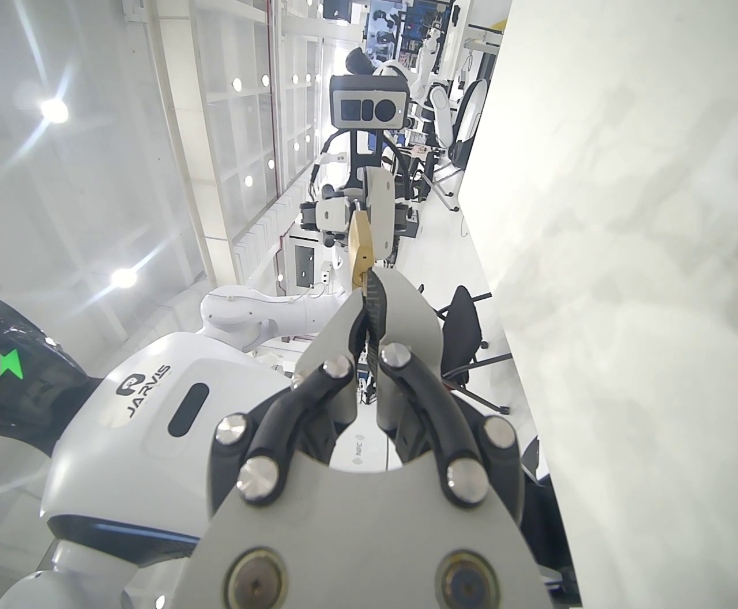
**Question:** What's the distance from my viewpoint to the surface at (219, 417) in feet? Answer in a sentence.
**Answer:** The surface at (219, 417) sits 1.1 ft from the camera.

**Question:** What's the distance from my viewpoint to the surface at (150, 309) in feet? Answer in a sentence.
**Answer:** The surface at (150, 309) sits 11.1 ft from the camera.

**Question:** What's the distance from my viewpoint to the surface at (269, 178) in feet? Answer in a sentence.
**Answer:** The surface at (269, 178) sits 17.2 ft from the camera.

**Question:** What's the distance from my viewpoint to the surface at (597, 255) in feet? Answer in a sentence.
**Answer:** The surface at (597, 255) sits 0.9 ft from the camera.

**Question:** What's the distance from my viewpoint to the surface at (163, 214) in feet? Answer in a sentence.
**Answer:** The surface at (163, 214) sits 10.9 ft from the camera.

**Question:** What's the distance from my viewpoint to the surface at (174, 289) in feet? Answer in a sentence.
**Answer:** The surface at (174, 289) sits 12.2 ft from the camera.

